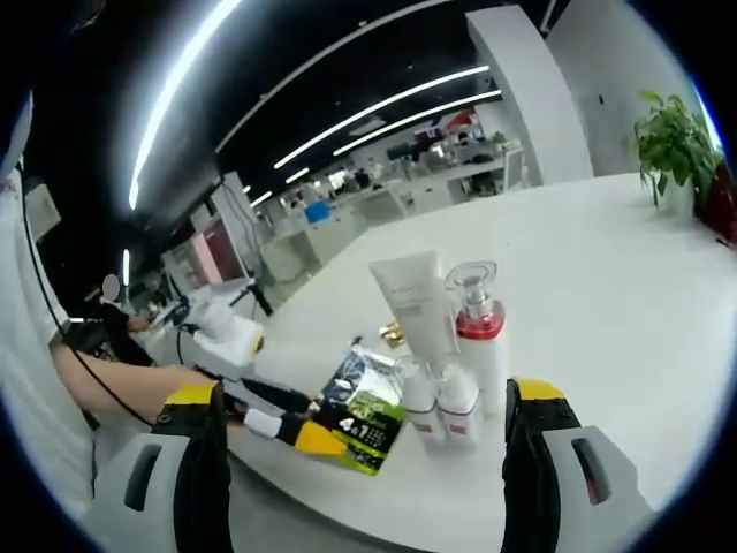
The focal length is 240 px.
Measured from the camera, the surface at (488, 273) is 15.5 cm away.
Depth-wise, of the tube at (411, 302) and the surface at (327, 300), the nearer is the tube at (411, 302).
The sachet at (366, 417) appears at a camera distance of 24.7 cm.
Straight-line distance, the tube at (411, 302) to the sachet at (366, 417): 15.2 cm.
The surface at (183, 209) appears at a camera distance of 61.3 cm.
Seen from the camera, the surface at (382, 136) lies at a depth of 421.4 cm.
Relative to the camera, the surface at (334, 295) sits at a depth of 69.2 cm.
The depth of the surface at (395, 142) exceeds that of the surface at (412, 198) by 177.7 cm.
